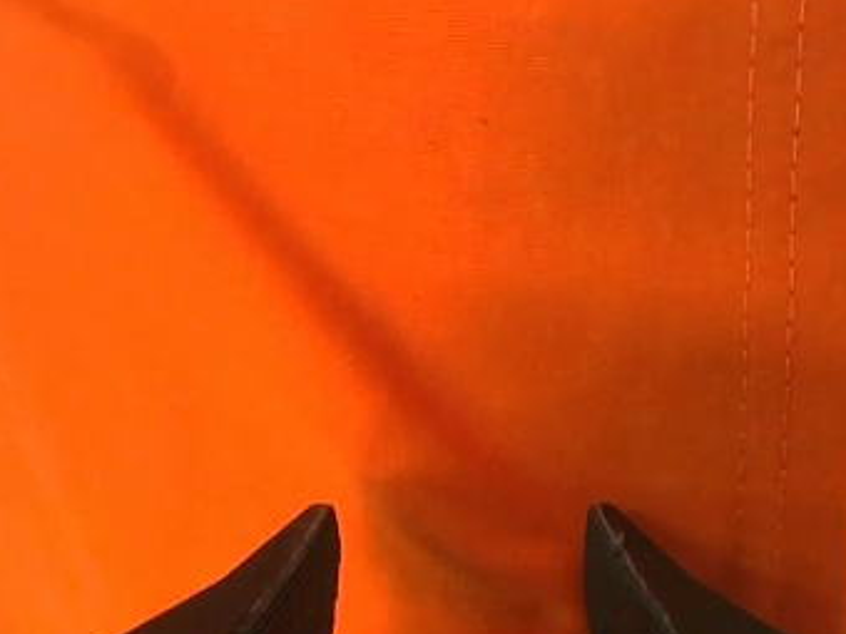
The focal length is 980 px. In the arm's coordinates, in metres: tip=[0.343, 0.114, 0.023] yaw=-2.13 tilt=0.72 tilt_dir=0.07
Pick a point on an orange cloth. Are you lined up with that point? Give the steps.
Orange cloth: at (172, 167)
Going straight down, the gripper lands at: (491, 501)
Error right in the picture ≈ -0.062 m
Error up in the picture ≈ 0.051 m
Picture right, in the arm's axes = (cos(yaw), sin(yaw)) = (cos(-2.13), sin(-2.13)) = (-0.531, -0.848)
Picture up, in the arm's axes = (-sin(yaw), cos(yaw)) = (0.848, -0.531)
Move = error right * picture right + error up * picture up = -0.062 * (-0.531, -0.848) + 0.051 * (0.848, -0.531) = (0.076, 0.025) m
New position = tip + move = (0.343, 0.114) + (0.076, 0.025) = (0.419, 0.139) m
Distance to move = sqrt(0.076^2 + 0.025^2) = 0.080 m
Lined up (within 0.02 m)? 0.080 >= 0.02, so no
